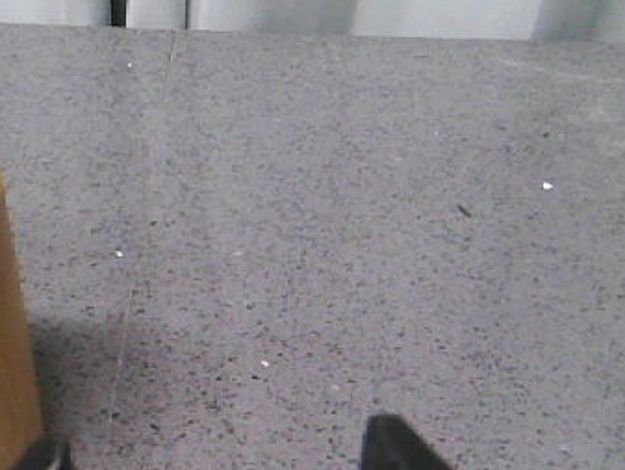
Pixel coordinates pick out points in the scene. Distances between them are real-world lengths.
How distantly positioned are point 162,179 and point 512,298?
0.190m

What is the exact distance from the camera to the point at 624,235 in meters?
0.486

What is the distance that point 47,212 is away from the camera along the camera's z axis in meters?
0.458

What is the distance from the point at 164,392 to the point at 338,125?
0.225 metres

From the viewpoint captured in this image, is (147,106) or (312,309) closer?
(312,309)

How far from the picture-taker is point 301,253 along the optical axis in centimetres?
45.2

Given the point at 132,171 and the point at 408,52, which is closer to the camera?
the point at 132,171

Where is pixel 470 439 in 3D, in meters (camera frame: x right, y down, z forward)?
(0.062, 0.081, 0.374)

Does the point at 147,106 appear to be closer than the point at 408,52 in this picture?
Yes

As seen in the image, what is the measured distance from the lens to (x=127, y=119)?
53.0 cm

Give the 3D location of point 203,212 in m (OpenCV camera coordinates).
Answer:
(-0.057, -0.012, 0.470)

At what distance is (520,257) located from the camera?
18.27 inches

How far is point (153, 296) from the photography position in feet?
1.376

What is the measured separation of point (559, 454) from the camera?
373mm

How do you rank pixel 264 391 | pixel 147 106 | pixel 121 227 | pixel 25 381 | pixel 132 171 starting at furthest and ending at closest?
pixel 147 106 → pixel 132 171 → pixel 121 227 → pixel 264 391 → pixel 25 381

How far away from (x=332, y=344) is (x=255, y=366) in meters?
0.037

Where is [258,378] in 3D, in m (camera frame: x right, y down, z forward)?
(-0.023, 0.061, 0.387)

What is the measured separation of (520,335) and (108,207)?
21.1 centimetres

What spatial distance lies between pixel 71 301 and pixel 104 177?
0.097 m

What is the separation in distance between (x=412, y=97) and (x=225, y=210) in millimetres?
162

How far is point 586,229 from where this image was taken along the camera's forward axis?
0.486m

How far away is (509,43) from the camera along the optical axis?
63.6cm

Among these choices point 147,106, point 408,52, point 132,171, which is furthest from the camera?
point 408,52
